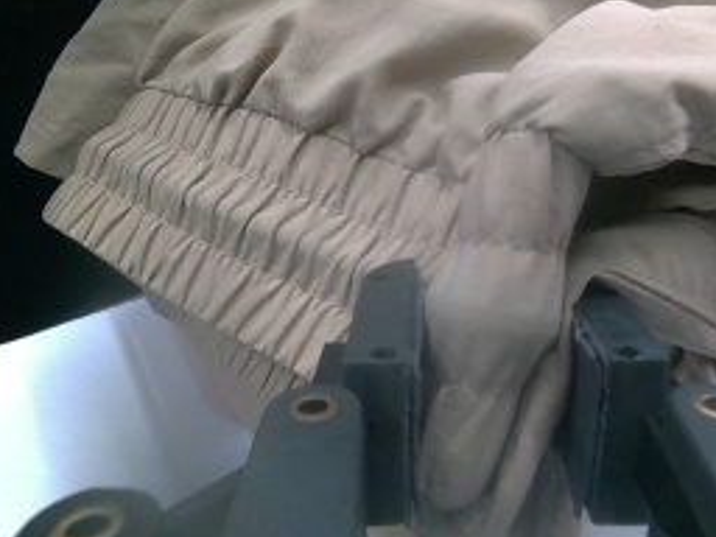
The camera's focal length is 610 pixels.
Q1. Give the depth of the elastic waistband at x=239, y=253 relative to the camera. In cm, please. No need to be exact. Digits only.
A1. 17

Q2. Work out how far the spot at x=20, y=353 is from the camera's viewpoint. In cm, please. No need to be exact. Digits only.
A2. 39

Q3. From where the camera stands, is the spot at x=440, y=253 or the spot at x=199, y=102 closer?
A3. spot at x=440, y=253

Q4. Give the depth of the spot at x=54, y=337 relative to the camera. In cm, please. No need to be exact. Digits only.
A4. 40

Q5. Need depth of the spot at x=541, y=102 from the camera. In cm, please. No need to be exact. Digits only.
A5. 8

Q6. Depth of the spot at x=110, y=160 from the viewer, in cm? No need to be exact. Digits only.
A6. 22

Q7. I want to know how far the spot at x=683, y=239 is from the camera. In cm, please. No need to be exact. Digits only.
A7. 9

